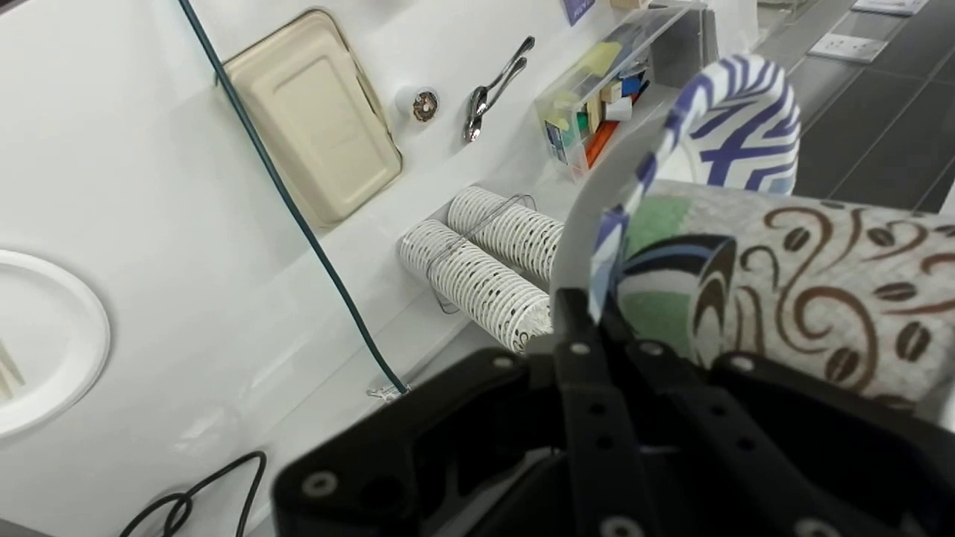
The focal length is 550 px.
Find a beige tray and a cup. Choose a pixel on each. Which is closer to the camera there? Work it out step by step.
Beige tray: pixel (321, 119), depth ≈ 61.6 cm
Cup: pixel (739, 130), depth ≈ 21.2 cm
Depths: 21.2 < 61.6
Closer: cup
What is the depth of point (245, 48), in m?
0.60
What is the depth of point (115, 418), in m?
0.68
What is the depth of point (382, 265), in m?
0.86
